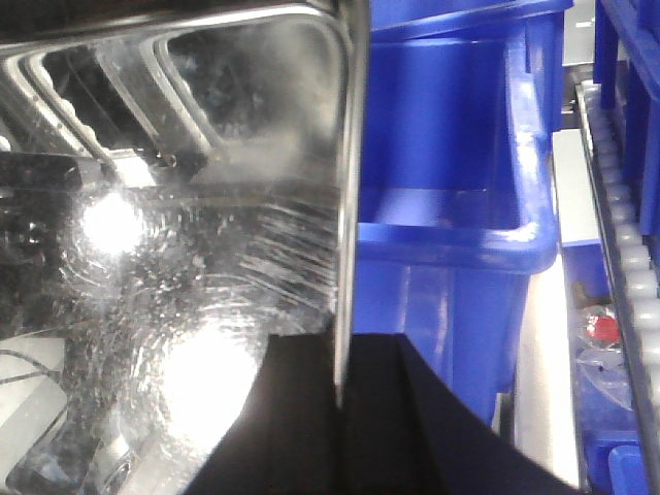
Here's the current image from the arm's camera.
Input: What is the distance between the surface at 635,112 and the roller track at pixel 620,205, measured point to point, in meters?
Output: about 0.105 meters
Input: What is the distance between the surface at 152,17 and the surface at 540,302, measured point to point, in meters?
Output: about 0.353 meters
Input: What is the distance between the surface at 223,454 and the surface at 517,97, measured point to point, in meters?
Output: about 0.355 meters
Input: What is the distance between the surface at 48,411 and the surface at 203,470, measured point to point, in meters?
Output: about 0.152 meters
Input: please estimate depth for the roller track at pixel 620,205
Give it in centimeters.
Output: about 53.3 centimeters
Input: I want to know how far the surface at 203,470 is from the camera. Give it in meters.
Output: about 0.077 meters
